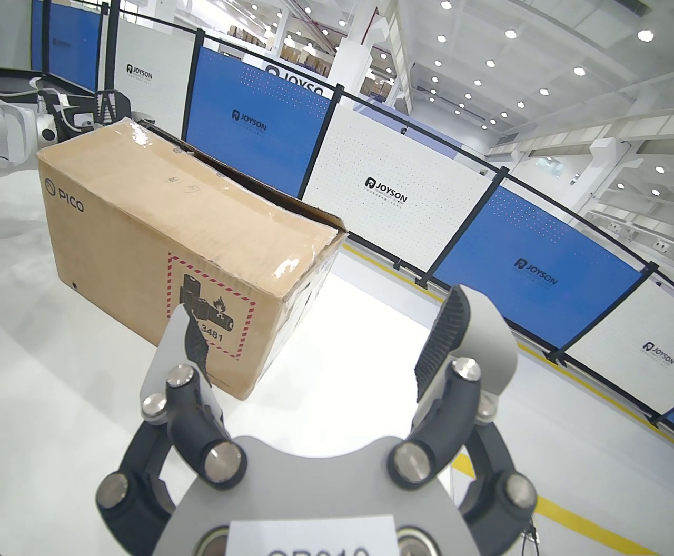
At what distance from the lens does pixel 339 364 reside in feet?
1.273

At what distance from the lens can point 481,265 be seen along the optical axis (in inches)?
89.90

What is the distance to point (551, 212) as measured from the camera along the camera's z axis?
1999mm

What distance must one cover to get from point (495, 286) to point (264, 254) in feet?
8.530

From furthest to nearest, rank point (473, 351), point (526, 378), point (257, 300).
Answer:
point (526, 378), point (257, 300), point (473, 351)

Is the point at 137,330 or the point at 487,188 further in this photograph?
the point at 487,188

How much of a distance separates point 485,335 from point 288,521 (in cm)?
7.2

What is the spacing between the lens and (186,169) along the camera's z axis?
0.914 ft

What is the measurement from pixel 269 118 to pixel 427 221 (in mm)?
1759

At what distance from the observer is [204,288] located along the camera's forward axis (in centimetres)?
23.6

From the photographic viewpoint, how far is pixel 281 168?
2.525 metres

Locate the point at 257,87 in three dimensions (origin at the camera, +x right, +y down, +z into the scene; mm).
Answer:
(-683, -1713, 2229)

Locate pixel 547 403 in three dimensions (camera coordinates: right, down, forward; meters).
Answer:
(1.423, 0.834, 1.608)

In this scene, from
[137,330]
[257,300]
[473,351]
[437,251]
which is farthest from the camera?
[437,251]

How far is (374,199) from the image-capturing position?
2389mm

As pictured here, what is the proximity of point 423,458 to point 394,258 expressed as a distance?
8.203 ft

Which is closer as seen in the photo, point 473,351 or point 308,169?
point 473,351

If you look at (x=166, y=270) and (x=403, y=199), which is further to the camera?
(x=403, y=199)

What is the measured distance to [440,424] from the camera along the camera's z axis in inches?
2.56

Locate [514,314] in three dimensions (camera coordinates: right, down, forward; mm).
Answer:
(1710, 362, 2351)

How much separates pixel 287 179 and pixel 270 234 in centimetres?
251.1

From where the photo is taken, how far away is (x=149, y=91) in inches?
96.77

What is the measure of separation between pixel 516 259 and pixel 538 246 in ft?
0.646
